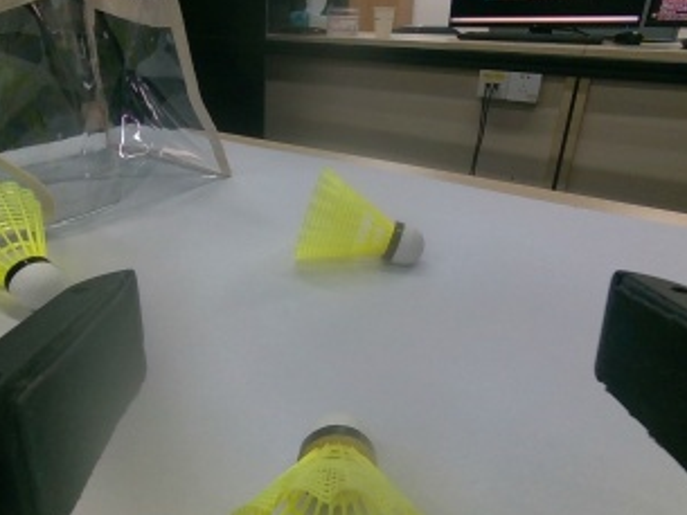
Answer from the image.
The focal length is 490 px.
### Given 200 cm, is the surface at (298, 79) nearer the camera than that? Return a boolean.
true

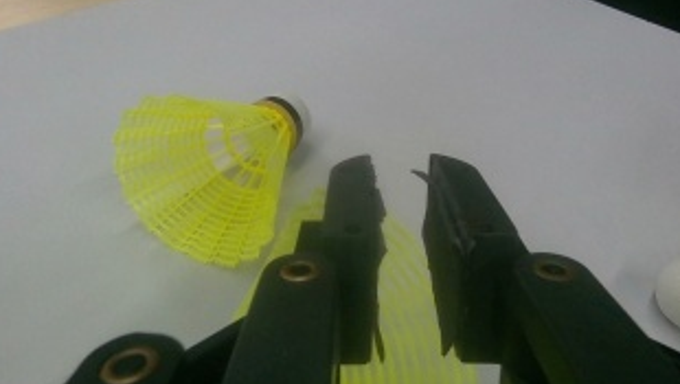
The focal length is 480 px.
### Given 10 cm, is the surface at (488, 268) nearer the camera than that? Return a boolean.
true

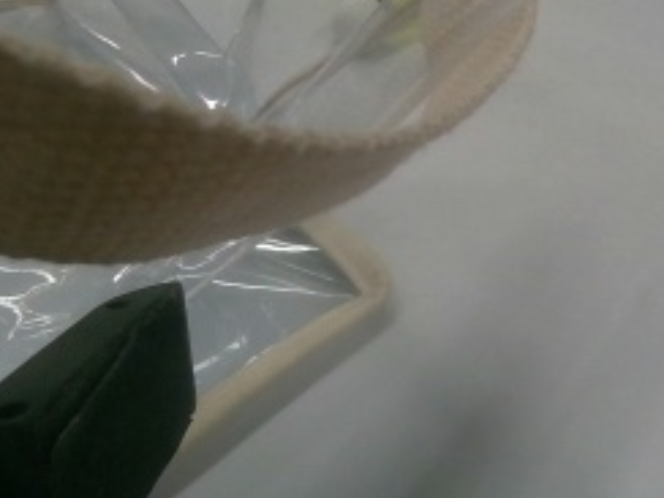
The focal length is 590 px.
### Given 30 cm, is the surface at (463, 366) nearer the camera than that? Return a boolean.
true

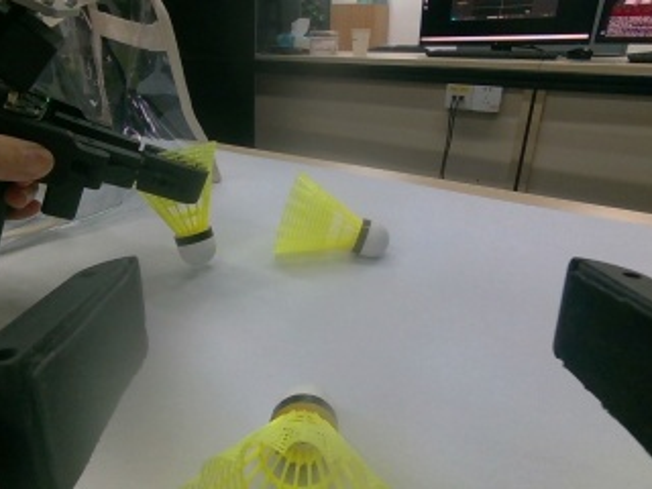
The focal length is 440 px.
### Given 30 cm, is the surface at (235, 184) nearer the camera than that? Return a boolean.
false

